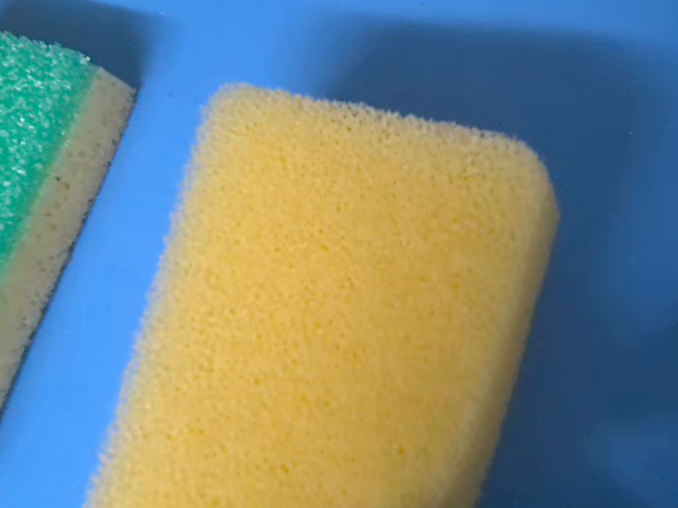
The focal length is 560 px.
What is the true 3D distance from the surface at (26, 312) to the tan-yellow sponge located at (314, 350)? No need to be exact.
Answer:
10 centimeters
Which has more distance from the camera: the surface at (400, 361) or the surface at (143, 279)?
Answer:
the surface at (143, 279)
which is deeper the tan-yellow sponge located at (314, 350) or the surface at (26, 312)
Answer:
the surface at (26, 312)
